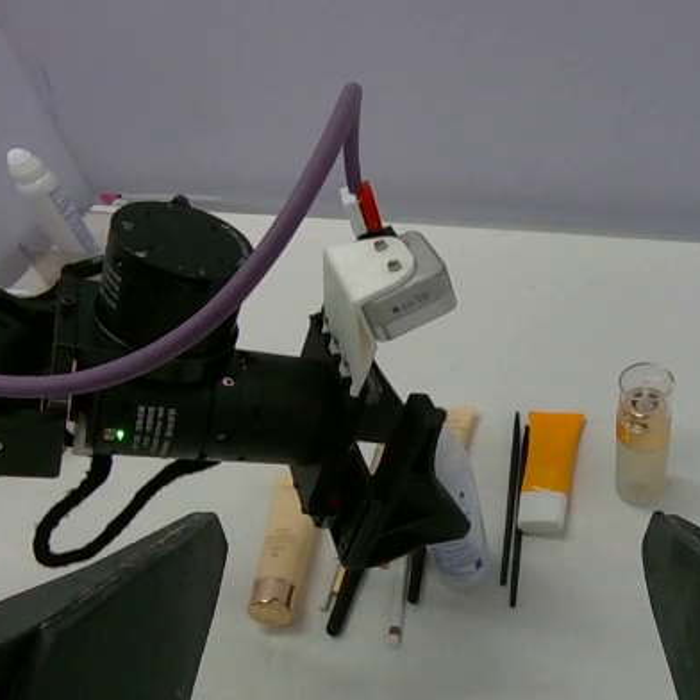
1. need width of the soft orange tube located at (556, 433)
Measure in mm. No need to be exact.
Roughly 36 mm
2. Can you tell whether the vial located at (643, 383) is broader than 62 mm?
No
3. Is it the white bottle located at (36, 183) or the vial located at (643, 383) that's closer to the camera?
The vial
